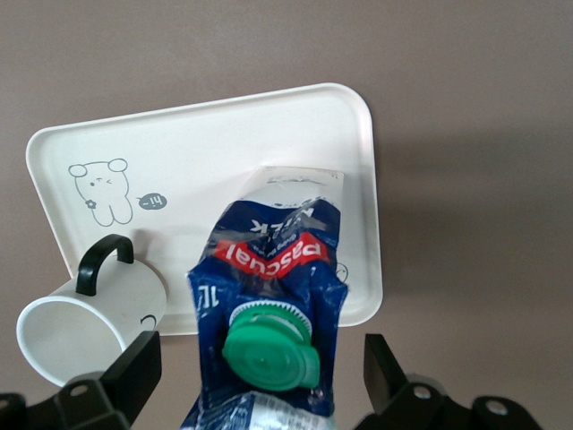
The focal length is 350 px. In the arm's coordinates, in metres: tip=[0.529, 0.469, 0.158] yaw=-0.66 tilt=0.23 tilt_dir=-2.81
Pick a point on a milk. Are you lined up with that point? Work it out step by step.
Milk: at (269, 260)
Going straight down, the gripper lands at: (265, 342)
Gap right in the image ~ 0.003 m
Gap up in the image ~ 0.042 m
Image right, in the arm's axes = (cos(yaw), sin(yaw)) = (cos(-0.66), sin(-0.66)) = (0.790, -0.613)
Image up, in the arm's axes = (-sin(yaw), cos(yaw)) = (0.613, 0.790)
Move = gap right * image right + gap up * image up = 0.003 * (0.790, -0.613) + 0.042 * (0.613, 0.790) = (0.028, 0.031) m
New position = tip + move = (0.529, 0.469) + (0.028, 0.031) = (0.557, 0.500) m
Length of the move = sqrt(0.028**2 + 0.031**2) = 0.042 m
Lined up (within 0.02 m)? 0.042 >= 0.02, so no
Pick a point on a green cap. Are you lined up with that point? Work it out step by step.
Green cap: at (269, 352)
Going straight down, the gripper lands at: (265, 342)
Gap right in the image ~ 0.010 m
Gap up in the image ~ 0.027 m, after correcting for the viewing angle (in raw pixels, the point is below the landing spot)
Image right, in the arm's axes = (cos(yaw), sin(yaw)) = (cos(-0.66), sin(-0.66)) = (0.790, -0.613)
Image up, in the arm's axes = (-sin(yaw), cos(yaw)) = (0.613, 0.790)
Move = gap right * image right + gap up * image up = 0.010 * (0.790, -0.613) + 0.027 * (0.613, 0.790) = (0.024, 0.015) m
New position = tip + move = (0.529, 0.469) + (0.024, 0.015) = (0.553, 0.484) m
Length of the move = sqrt(0.024**2 + 0.015**2) = 0.028 m
Lined up (within 0.02 m)? 0.028 >= 0.02, so no
